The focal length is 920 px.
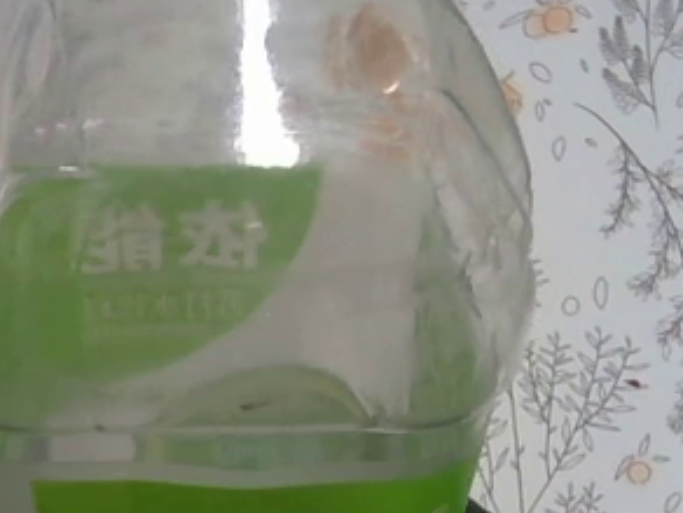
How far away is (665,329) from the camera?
0.341m

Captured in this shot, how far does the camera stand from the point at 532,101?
0.368 m

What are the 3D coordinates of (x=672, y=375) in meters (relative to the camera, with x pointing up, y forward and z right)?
(-0.042, 0.337, 0.114)

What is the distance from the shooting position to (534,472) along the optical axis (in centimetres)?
33.7

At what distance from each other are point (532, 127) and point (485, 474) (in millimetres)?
131

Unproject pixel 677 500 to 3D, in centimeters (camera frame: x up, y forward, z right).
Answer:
(-8.4, 32.7, 11.4)

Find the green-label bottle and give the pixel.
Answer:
(221, 387)

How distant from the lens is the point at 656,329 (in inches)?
13.45

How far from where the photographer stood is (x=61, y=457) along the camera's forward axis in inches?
2.84

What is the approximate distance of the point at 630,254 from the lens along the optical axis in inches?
13.74

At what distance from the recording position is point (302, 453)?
75 mm

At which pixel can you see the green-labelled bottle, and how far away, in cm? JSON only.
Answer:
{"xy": [207, 481], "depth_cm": 7.3}

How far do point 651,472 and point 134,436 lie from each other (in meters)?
0.292

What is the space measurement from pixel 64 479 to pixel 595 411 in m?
0.290

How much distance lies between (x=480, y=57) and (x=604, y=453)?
0.515 feet

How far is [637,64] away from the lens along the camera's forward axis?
0.364 m
